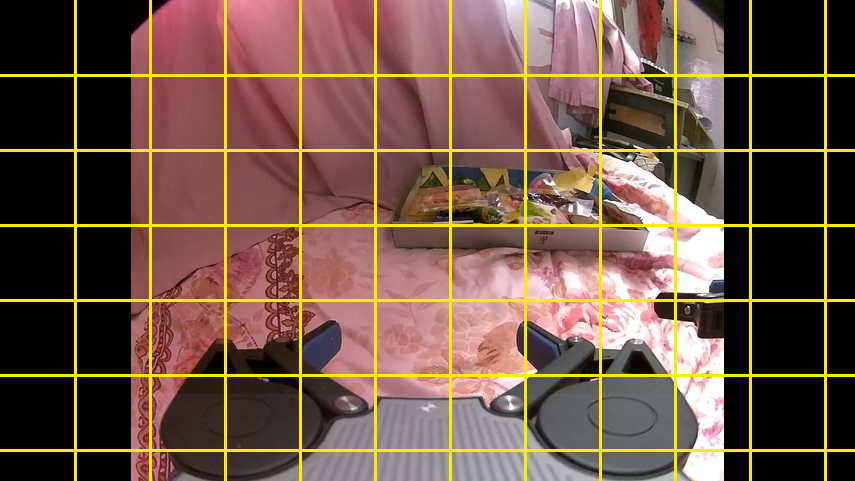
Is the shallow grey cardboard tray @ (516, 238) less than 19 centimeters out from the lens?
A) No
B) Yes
A) No

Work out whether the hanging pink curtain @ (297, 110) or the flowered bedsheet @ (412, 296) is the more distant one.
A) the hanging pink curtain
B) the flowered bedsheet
A) the hanging pink curtain

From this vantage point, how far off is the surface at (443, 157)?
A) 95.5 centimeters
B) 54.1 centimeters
B) 54.1 centimeters

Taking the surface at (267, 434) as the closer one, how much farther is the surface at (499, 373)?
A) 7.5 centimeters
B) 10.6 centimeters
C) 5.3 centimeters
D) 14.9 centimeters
D) 14.9 centimeters

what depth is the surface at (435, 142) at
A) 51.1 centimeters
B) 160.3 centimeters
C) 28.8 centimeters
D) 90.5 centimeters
A) 51.1 centimeters

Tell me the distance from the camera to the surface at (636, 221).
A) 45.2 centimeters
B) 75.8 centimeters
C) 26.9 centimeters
C) 26.9 centimeters

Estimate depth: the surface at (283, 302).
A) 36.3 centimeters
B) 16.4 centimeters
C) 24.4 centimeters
C) 24.4 centimeters

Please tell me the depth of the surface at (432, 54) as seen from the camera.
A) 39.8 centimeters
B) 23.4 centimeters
A) 39.8 centimeters

